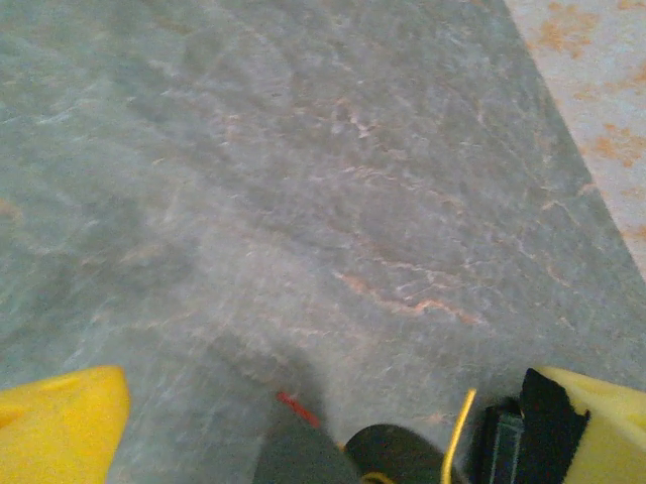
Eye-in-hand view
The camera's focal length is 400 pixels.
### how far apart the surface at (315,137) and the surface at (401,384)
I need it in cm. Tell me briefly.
About 22.9 centimeters, straight-line.

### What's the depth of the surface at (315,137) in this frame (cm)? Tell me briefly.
Estimated at 30.3 centimeters.

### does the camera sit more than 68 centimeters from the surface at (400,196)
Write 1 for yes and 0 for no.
0

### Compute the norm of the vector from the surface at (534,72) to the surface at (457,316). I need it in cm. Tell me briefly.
Best guess: 26.9 centimeters.

